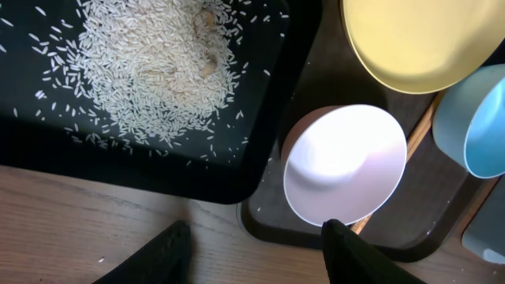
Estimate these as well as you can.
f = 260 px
The black tray located at (219, 181) closer than 20 cm to the fingertips? Yes.
gripper to the blue bowl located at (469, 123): go left or go right? Right, I think.
Quick check: fingertips to the dark brown serving tray located at (409, 226), along the approach axis, how far? The dark brown serving tray located at (409, 226) is 18.4 cm ahead.
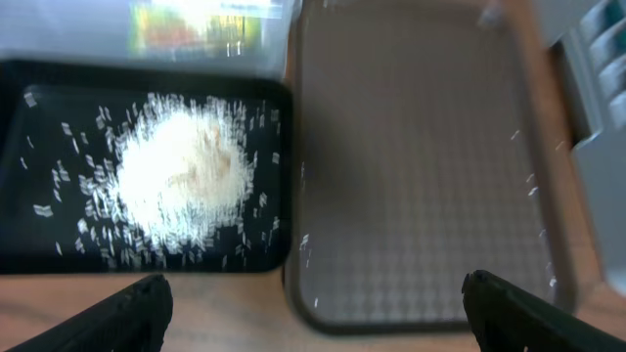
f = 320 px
The black tray located at (70, 88) closer than 10 cm to the fingertips? No.
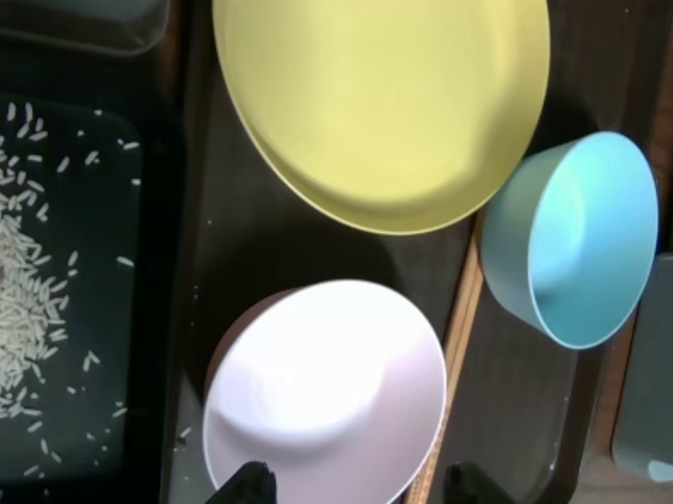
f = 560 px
The dark brown serving tray located at (270, 247) closer than 10 cm to the fingertips? No.
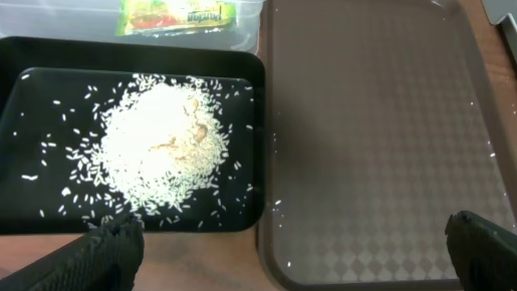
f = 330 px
The dark brown serving tray located at (392, 158) closer than 60 cm to the fingertips? Yes.
